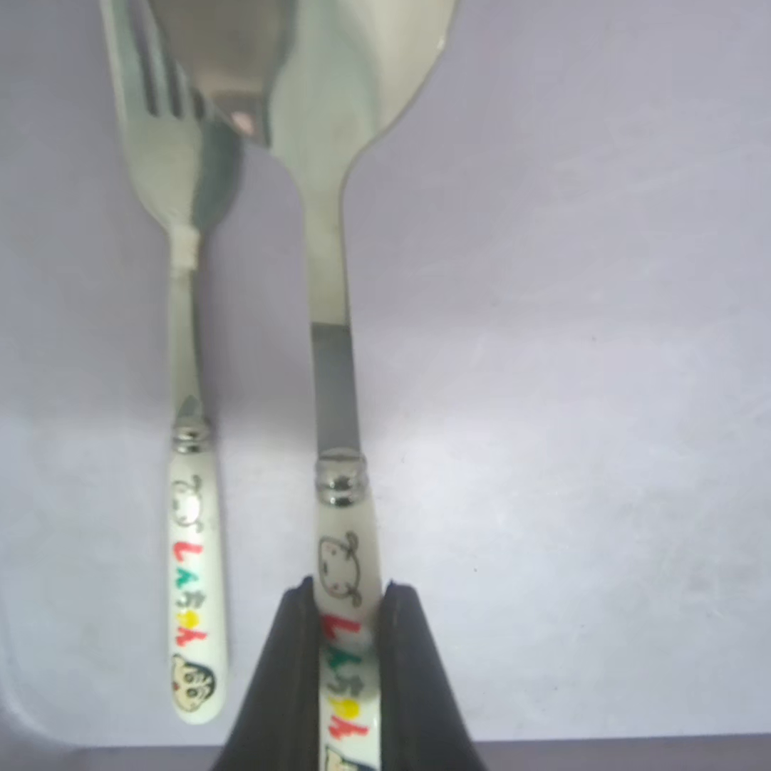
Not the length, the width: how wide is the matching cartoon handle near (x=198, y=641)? 1.3 centimetres
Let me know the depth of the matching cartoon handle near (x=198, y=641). 12.4 centimetres
